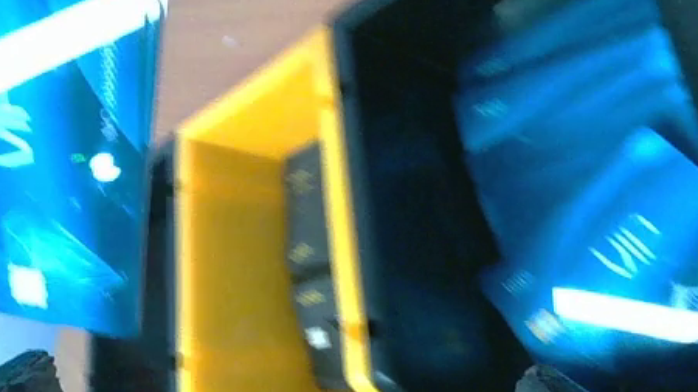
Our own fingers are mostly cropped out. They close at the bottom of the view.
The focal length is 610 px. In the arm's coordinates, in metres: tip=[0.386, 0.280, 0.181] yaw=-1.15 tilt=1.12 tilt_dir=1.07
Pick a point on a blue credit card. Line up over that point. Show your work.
Blue credit card: pixel (33, 236)
Where the gripper would land: (695, 374)
Gap right in the image: about -0.060 m
Gap up in the image: about 0.031 m
Image right, in the arm's axes = (cos(yaw), sin(yaw)) = (cos(-1.15), sin(-1.15)) = (0.408, -0.913)
Image up, in the arm's axes = (-sin(yaw), cos(yaw)) = (0.913, 0.408)
Move = gap right * image right + gap up * image up = -0.060 * (0.408, -0.913) + 0.031 * (0.913, 0.408) = (0.004, 0.067) m
Target = tip + move = (0.386, 0.280) + (0.004, 0.067) = (0.390, 0.347) m
Length of the move = sqrt(0.004^2 + 0.067^2) = 0.067 m
Lined up to begin with (within 0.02 m)? 0.067 >= 0.02, so no
